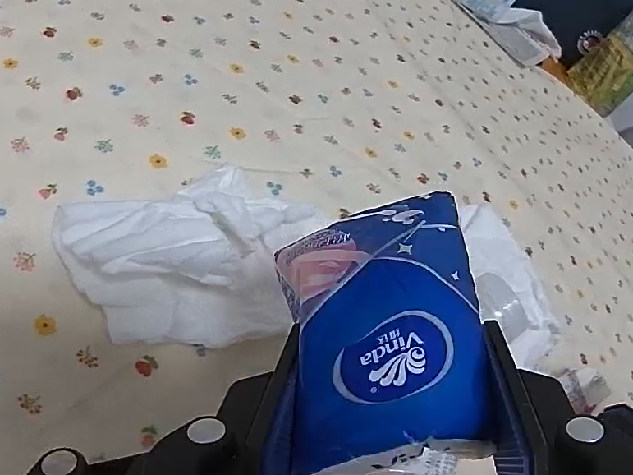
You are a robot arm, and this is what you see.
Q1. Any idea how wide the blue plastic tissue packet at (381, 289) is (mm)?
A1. 40

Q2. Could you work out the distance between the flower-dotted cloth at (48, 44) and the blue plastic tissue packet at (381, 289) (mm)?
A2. 204

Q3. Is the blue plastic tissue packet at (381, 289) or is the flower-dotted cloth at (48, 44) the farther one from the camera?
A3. flower-dotted cloth

